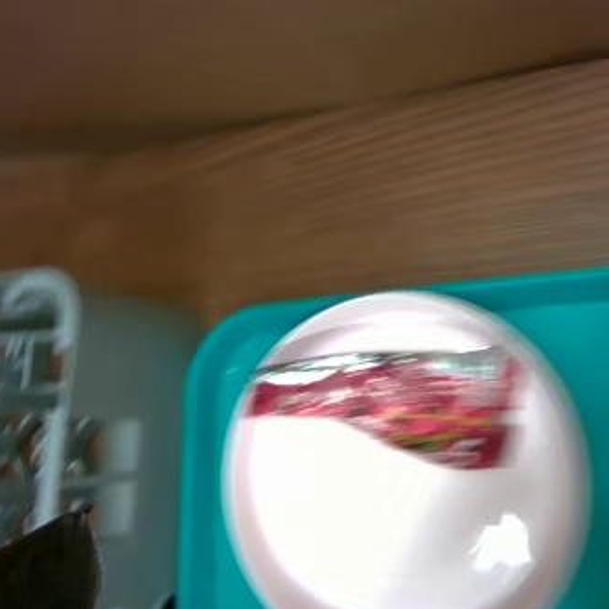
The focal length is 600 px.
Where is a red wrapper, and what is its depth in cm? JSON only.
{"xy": [424, 398], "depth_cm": 29.8}
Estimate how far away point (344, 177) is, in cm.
36.8
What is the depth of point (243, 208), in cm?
39.2
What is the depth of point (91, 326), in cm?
30.0
